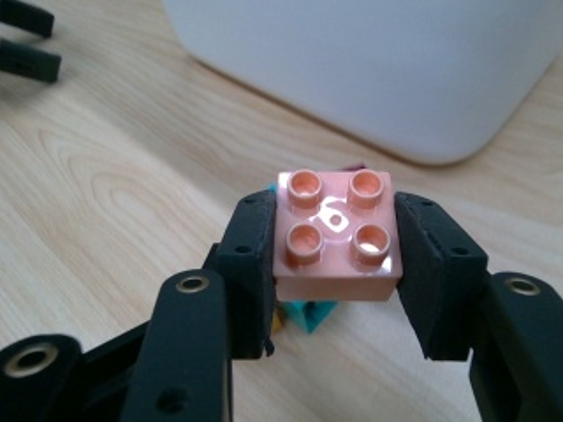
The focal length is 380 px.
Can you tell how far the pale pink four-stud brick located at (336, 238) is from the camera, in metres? 0.10 metres
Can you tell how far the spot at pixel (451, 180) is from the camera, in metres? 0.20 metres
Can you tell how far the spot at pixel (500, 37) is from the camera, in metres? 0.13 metres
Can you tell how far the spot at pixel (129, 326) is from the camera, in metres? 0.18 metres
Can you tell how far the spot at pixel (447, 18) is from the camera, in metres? 0.13 metres
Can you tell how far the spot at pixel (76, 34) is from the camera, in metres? 0.37 metres
